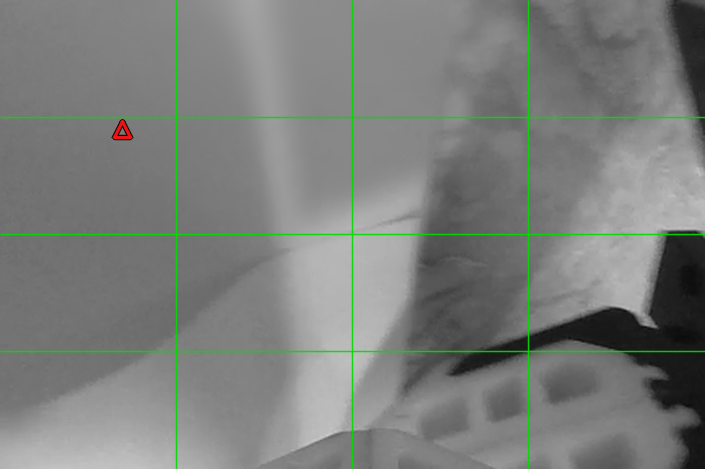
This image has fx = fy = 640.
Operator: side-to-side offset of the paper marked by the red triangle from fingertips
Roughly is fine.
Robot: 3 centimeters to the left
